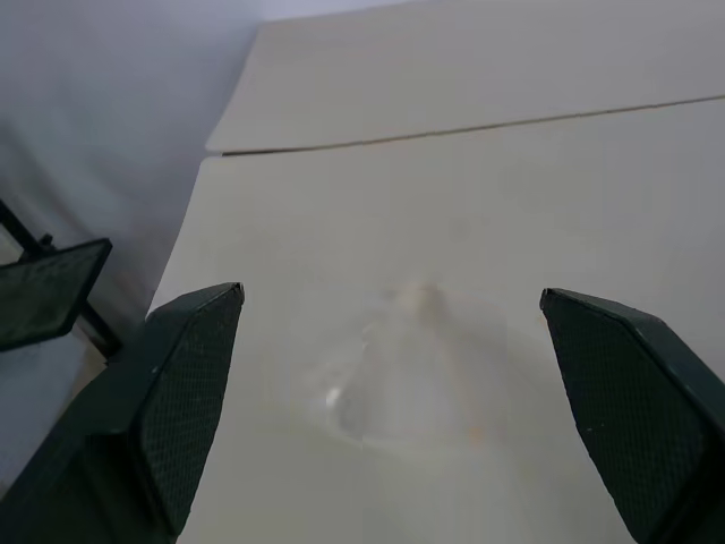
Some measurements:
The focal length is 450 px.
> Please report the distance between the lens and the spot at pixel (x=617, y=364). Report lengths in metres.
0.07 metres
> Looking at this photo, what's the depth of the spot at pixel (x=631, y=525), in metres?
0.07 metres
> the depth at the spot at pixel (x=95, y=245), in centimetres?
78 centimetres
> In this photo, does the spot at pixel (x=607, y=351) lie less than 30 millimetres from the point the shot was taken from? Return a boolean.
false
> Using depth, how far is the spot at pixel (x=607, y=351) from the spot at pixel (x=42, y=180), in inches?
40 inches
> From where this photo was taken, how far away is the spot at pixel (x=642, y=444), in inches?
3 inches
